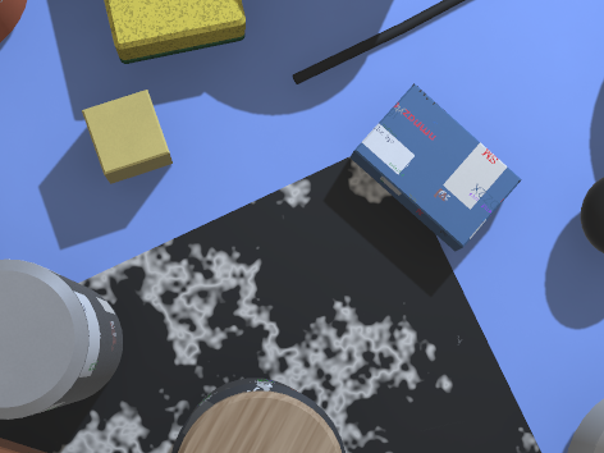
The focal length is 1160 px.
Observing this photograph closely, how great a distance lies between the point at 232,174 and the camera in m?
0.533

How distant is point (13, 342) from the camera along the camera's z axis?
0.387 meters

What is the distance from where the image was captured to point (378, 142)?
51.7 cm

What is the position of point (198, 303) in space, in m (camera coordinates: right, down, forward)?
(-0.046, 0.035, 0.525)

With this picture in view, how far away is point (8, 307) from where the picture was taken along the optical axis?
388 mm

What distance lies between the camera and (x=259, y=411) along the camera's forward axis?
1.319ft

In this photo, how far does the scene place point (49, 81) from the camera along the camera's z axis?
1.746ft

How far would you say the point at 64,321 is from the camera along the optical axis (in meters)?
0.388

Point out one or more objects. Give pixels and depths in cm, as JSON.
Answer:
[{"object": "can", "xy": [19, 339], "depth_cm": 38.7}]

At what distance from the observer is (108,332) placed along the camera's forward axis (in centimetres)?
45.6

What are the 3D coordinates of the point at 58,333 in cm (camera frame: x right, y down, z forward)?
(-8.0, 3.5, 38.8)
